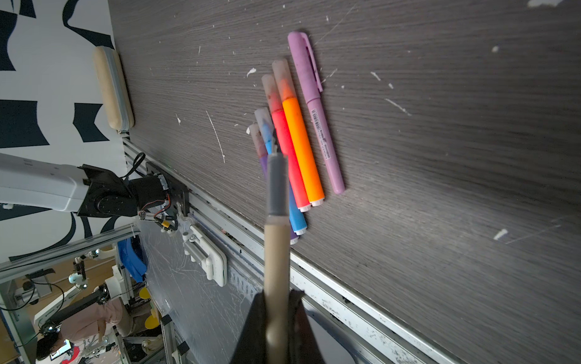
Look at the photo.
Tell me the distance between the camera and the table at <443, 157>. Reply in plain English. It's roughly 0.145 meters from the lens.
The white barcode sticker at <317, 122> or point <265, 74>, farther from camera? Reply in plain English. Point <265, 74> lies farther out.
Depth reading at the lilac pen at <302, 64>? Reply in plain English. Somewhere near 0.179 meters.
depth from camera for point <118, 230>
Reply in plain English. Its depth is about 0.675 meters.
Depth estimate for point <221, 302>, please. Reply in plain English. Somewhere near 0.388 meters.
